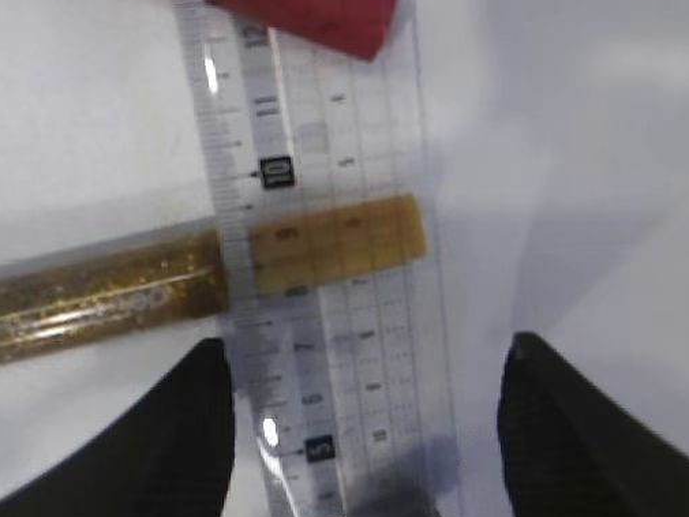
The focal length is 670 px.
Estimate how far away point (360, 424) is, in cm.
13.0
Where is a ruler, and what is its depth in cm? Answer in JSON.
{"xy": [309, 130], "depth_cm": 11.6}
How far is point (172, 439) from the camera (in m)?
0.084
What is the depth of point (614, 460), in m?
0.079
